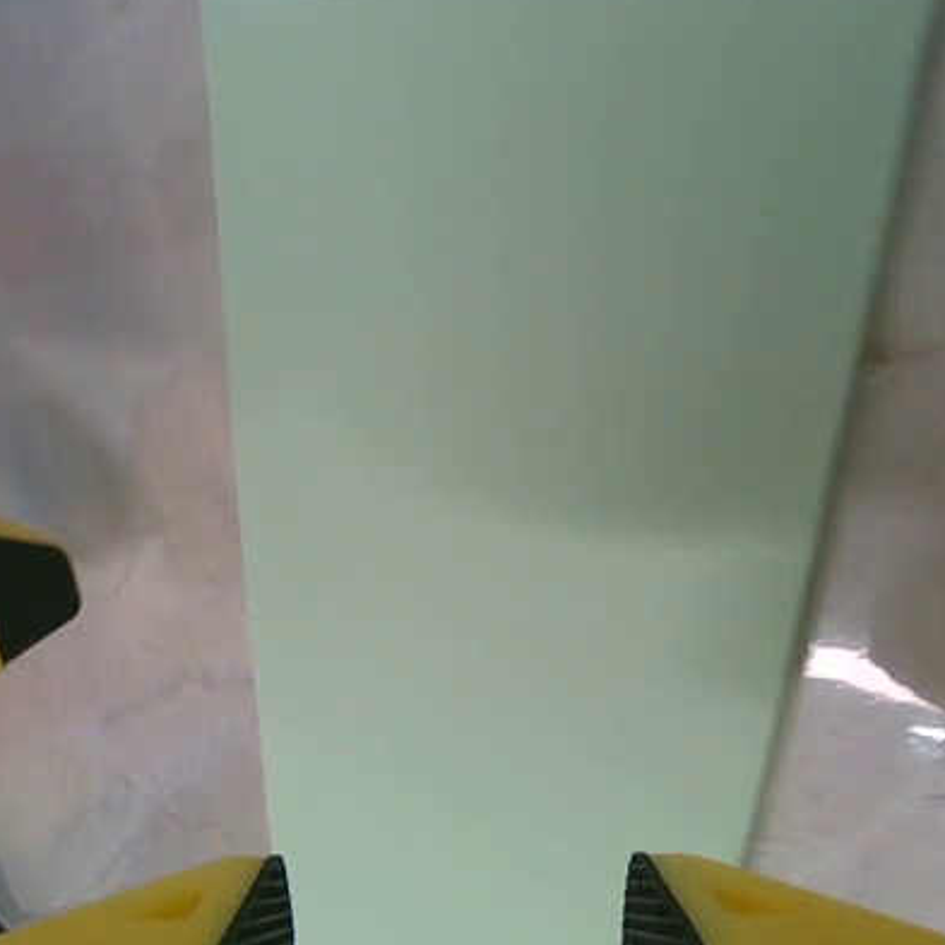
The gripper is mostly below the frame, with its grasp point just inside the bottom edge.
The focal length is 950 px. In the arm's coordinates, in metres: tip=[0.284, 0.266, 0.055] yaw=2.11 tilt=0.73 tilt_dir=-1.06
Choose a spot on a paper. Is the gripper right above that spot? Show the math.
Paper: at (551, 229)
Spot straight below the gripper: (681, 706)
Offset right in the picture ≈ -0.022 m
Offset up in the picture ≈ 0.059 m
Picture right, in the arm's axes = (cos(yaw), sin(yaw)) = (cos(2.11), sin(2.11)) = (-0.513, 0.858)
Picture up, in the arm's axes = (-sin(yaw), cos(yaw)) = (-0.858, -0.513)
Move = offset right × picture right + offset up × picture up = -0.022 × (-0.513, 0.858) + 0.059 × (-0.858, -0.513) = (-0.039, -0.049) m
New position = tip + move = (0.284, 0.266) + (-0.039, -0.049) = (0.245, 0.217) m
Length of the move = √((-0.039)² + (-0.049)²) = 0.063 m
Lined up (within 0.02 m)? 0.063 ≥ 0.02, so no
